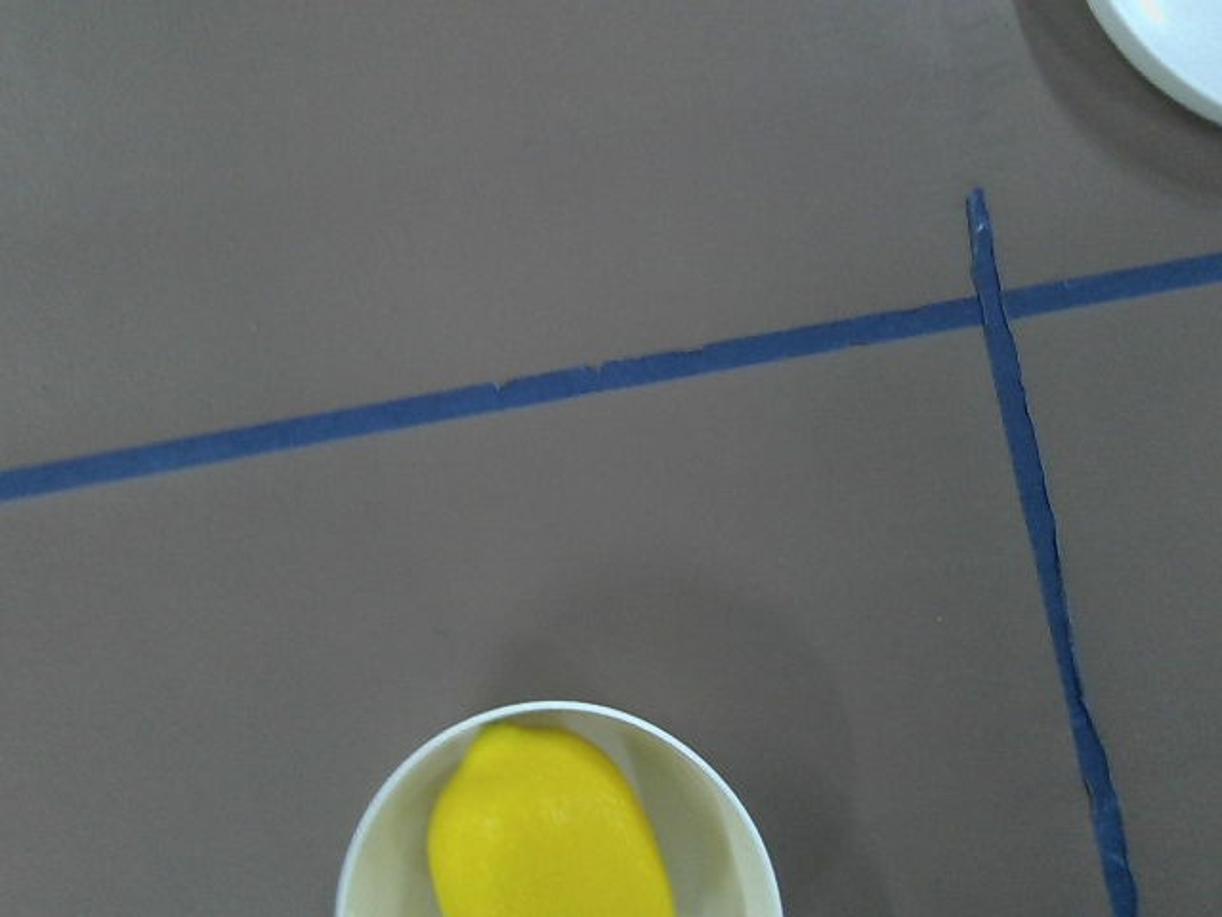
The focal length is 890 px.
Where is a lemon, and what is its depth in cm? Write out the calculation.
Pixel: (541, 831)
Endpoints: (432, 819), (646, 819)
Size in pixels = 646 − 432 = 214 px
Real size ≈ 5.9 cm
Distance = focal length × real size ÷ size in pixels = 890 × 5.9 ÷ 214 = 24.5 cm
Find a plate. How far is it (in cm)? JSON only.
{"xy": [1169, 39], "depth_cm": 29.0}
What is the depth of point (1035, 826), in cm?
27.9
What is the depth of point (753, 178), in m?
0.296
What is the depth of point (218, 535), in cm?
28.7
